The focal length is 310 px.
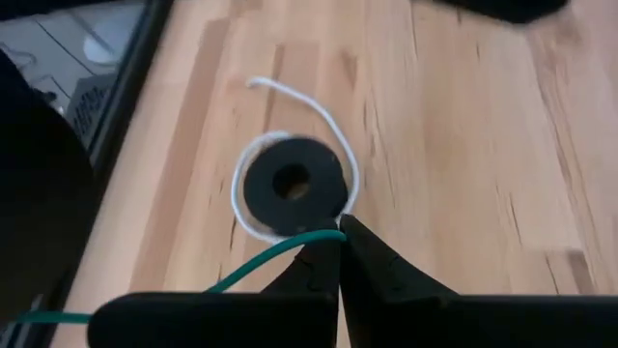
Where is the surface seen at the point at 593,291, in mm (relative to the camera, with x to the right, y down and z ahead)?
(163, 66, 179)

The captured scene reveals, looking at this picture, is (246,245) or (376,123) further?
(376,123)

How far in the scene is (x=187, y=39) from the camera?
33.6 centimetres

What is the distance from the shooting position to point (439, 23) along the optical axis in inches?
11.00

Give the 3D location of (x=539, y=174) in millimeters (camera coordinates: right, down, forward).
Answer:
(155, -2, 211)

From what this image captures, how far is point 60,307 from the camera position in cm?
23.5

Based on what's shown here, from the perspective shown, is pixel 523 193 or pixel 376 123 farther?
pixel 376 123

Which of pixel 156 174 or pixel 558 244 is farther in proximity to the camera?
pixel 156 174

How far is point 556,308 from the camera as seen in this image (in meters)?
0.034

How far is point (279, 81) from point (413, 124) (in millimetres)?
126

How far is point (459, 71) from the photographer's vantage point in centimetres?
25.5

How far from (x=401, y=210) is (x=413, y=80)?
114 mm

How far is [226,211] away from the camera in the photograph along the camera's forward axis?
244 millimetres

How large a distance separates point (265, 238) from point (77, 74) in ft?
5.928

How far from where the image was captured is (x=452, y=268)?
0.649 ft

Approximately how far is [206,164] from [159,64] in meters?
0.145

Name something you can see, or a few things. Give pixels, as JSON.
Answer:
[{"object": "teal cord", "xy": [261, 260]}]

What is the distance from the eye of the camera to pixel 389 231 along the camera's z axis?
215mm
